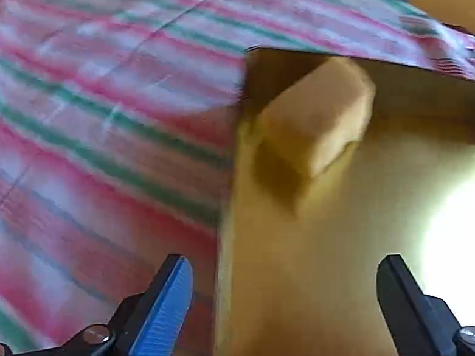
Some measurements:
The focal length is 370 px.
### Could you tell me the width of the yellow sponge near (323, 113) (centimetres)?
5.7 centimetres

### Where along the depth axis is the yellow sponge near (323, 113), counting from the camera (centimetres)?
24.8 centimetres

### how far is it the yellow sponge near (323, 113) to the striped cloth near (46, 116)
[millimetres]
226 millimetres

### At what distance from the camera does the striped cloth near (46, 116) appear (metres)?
0.267 metres

